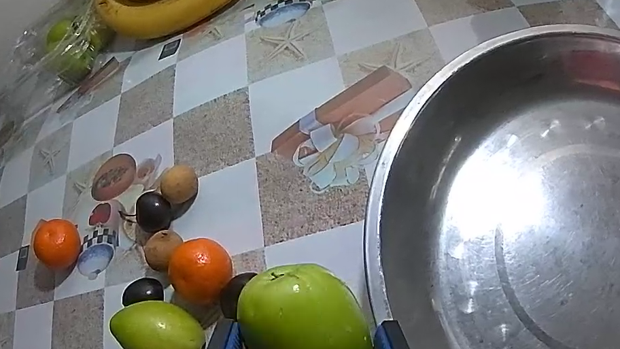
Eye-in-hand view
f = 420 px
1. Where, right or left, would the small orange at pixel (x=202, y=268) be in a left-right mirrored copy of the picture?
right
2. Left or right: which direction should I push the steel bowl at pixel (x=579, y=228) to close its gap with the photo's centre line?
left
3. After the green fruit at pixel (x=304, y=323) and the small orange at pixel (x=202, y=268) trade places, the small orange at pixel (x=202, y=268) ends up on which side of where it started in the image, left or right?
right
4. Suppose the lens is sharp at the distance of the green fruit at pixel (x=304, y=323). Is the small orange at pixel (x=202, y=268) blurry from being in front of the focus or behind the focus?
behind the focus
